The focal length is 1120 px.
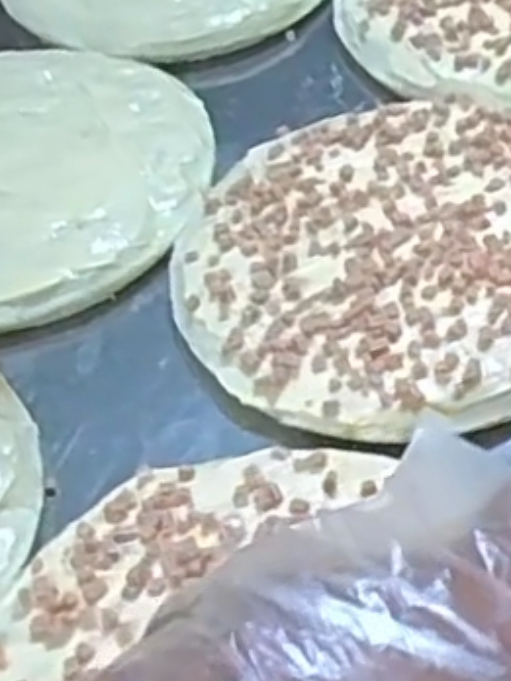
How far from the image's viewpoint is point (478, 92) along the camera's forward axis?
1.793 feet

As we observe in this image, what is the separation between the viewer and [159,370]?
485mm

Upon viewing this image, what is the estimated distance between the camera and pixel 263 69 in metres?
0.626

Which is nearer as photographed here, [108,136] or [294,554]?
[294,554]

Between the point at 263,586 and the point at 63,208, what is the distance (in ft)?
0.936

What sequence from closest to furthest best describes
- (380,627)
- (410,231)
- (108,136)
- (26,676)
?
(380,627)
(26,676)
(410,231)
(108,136)

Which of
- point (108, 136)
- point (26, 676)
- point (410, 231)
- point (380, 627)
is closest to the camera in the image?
point (380, 627)

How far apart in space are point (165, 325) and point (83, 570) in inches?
5.64

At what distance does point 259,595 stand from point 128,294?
0.832 ft

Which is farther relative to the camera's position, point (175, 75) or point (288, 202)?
point (175, 75)

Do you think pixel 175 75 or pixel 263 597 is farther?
pixel 175 75

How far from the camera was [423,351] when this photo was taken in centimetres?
43.8

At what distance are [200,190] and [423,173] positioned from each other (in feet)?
0.344

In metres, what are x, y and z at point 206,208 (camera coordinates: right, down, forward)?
(-0.022, -0.061, 0.514)

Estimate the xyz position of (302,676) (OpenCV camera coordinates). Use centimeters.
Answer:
(1.1, 7.6, 25.6)

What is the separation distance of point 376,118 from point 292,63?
0.317 feet

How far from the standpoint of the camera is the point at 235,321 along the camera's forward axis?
1.522 ft

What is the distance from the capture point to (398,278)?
463 millimetres

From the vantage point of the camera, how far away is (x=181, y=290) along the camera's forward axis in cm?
48.5

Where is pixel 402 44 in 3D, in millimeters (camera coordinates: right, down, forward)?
(76, -154, 576)

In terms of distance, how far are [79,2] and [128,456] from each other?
0.983 feet

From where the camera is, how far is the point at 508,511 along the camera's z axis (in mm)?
278

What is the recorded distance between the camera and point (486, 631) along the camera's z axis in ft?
0.867
